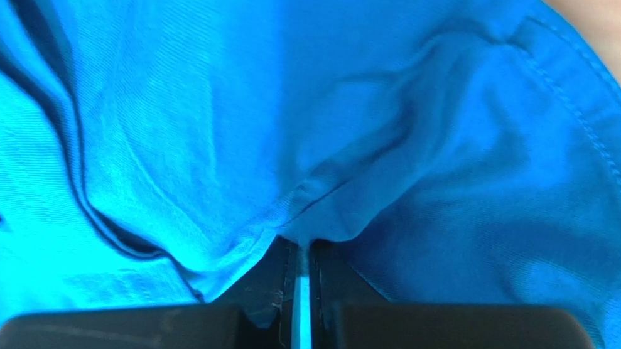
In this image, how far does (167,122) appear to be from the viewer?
12.0 cm

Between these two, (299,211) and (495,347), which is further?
(299,211)

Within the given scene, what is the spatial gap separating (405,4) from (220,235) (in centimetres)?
9.1

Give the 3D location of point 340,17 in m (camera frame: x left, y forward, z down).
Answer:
(-0.007, 0.096, -0.037)

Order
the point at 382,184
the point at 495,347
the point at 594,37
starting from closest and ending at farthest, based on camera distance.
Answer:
1. the point at 495,347
2. the point at 594,37
3. the point at 382,184

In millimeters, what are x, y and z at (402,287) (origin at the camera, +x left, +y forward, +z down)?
(-29, 130, 36)

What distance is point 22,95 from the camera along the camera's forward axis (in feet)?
0.405

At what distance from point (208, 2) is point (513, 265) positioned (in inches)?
4.42

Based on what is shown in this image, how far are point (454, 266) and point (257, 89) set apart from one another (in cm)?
8.0

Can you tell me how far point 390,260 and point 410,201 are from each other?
0.022 m

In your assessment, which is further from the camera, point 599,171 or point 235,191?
point 235,191

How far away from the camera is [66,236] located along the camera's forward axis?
155 millimetres

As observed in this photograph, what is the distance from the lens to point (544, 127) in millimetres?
101

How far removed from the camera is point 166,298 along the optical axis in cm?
16.6

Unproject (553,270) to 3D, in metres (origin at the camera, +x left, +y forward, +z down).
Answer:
(-0.072, 0.120, 0.029)

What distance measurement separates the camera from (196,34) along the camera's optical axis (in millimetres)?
103

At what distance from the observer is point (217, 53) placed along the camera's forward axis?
0.345 feet

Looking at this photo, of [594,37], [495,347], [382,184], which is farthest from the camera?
[382,184]

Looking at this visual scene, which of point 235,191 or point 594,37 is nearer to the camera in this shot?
point 594,37

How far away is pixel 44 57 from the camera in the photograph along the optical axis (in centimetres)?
11.7

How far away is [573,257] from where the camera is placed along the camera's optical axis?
118 mm

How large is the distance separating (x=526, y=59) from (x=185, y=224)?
0.113 metres
